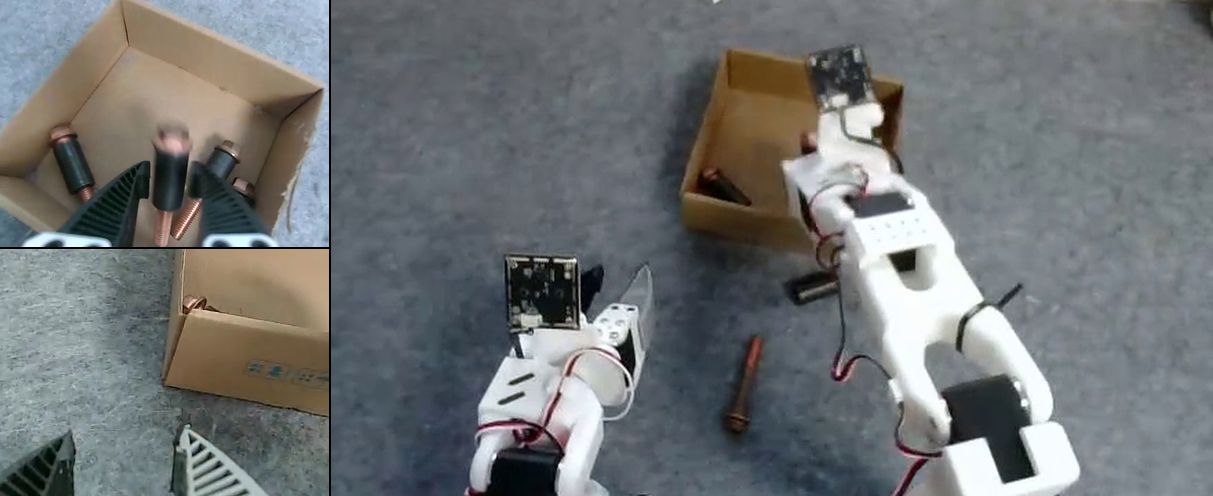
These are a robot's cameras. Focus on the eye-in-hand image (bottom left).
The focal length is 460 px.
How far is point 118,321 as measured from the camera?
0.840ft

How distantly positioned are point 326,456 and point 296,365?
0.05 meters

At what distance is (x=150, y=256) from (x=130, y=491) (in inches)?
6.26

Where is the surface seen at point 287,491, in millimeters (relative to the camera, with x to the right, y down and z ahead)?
(53, 52, 210)

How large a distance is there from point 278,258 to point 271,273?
0.02 metres

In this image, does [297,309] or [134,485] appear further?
[297,309]

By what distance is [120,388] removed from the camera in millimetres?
228

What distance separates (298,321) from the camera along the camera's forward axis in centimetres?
27.1

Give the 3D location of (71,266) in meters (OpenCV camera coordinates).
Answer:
(-0.057, -0.065, 0.278)

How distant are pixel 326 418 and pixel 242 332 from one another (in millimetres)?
72

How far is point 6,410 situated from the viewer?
21.0 centimetres

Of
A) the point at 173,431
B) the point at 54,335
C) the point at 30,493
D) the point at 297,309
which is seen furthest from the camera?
the point at 297,309

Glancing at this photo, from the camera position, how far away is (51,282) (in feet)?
0.88

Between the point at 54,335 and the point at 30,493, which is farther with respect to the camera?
the point at 54,335

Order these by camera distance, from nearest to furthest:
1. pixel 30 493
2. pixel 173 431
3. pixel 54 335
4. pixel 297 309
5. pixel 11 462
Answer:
pixel 30 493, pixel 11 462, pixel 173 431, pixel 54 335, pixel 297 309

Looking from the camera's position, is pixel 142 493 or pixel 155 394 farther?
pixel 155 394

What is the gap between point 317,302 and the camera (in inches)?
11.14

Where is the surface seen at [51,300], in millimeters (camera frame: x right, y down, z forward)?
(-65, -42, 258)

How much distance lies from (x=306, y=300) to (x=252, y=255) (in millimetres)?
46

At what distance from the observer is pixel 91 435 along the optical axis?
210mm

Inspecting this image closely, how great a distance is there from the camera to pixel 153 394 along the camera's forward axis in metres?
0.23

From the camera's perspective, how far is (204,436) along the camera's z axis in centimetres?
21.9

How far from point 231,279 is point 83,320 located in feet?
0.31
